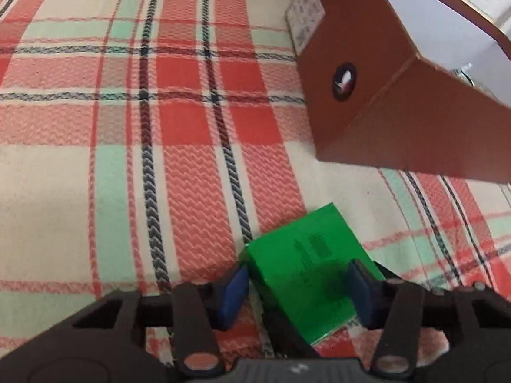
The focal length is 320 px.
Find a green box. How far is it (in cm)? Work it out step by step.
Position in the image: (299, 263)
Opposite edges: (281, 227), (345, 322)
Apparent size = √((345 − 281)² + (322 − 227)²) = 115 px
Actual size ≈ 5.9 cm
Distance from the camera = focal length × actual size ÷ apparent size = 320 × 5.9 ÷ 115 = 16.4 cm
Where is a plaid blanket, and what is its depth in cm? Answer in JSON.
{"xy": [134, 130], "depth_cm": 17.7}
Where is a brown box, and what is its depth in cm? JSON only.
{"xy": [381, 38], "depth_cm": 16.7}
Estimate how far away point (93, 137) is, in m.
0.163
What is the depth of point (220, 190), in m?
0.183
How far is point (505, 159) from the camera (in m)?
0.270
